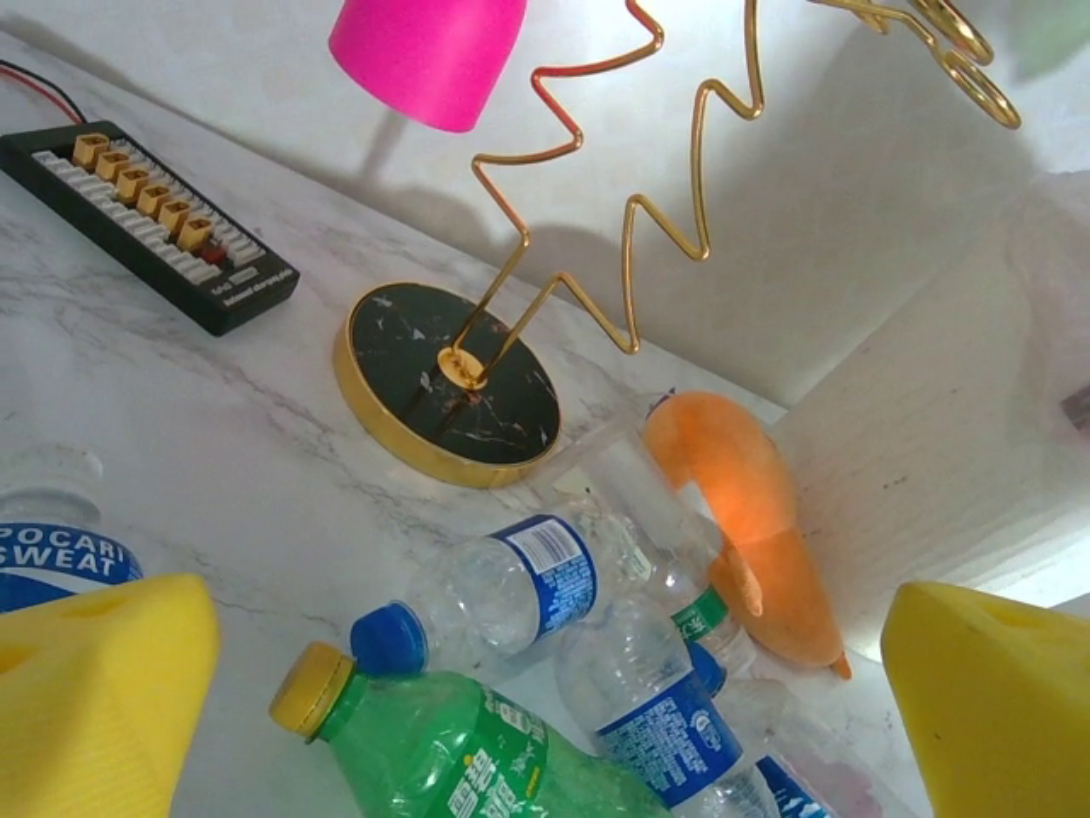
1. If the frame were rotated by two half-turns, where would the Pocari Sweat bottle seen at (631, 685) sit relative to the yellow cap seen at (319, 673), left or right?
right
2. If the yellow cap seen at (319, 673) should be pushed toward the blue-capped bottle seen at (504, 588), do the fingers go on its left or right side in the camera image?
left
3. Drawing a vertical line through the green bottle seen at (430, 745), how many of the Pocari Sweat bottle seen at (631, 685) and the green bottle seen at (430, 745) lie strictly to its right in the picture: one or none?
one
